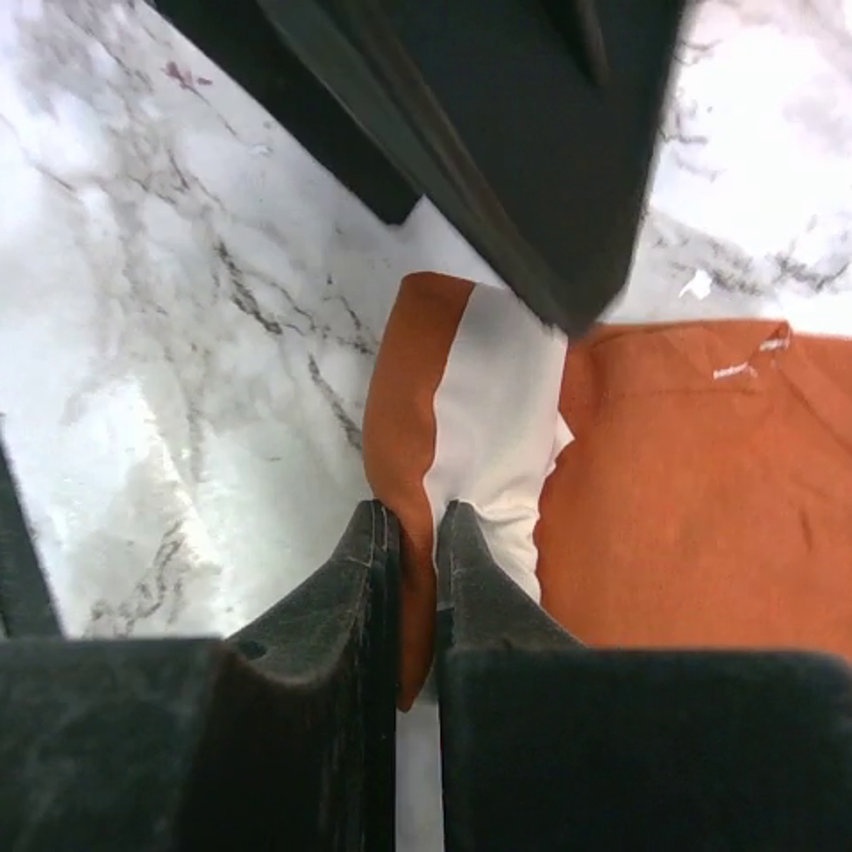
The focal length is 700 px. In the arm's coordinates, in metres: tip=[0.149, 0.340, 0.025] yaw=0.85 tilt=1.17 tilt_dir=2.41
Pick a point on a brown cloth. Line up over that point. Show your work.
Brown cloth: pixel (764, 487)
Going straight down, the gripper lands at: (425, 522)
Offset right in the image ~ 0.079 m
Offset up in the image ~ 0.009 m
Image right, in the arm's axes = (cos(yaw), sin(yaw)) = (cos(0.85), sin(0.85)) = (0.660, 0.751)
Image up, in the arm's axes = (-sin(yaw), cos(yaw)) = (-0.751, 0.660)
Move = offset right * image right + offset up * image up = 0.079 * (0.660, 0.751) + 0.009 * (-0.751, 0.660) = (0.045, 0.065) m
Goal = tip + move = (0.149, 0.340) + (0.045, 0.065) = (0.194, 0.405) m
Distance to move = sqrt(0.045**2 + 0.065**2) = 0.079 m
Lined up before moving (within 0.02 m)? 0.079 >= 0.02, so no
